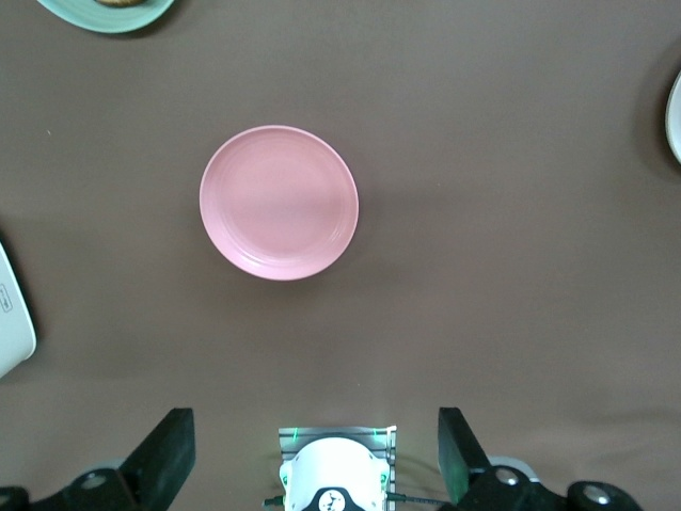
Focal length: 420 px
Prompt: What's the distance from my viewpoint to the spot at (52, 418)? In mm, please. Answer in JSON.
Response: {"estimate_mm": 668}

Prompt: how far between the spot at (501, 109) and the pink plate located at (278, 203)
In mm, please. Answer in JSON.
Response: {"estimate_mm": 299}

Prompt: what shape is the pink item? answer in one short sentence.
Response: it's round.

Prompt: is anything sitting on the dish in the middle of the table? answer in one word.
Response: no

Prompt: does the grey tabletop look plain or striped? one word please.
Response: plain

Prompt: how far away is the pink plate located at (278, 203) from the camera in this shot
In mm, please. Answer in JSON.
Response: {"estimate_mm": 539}

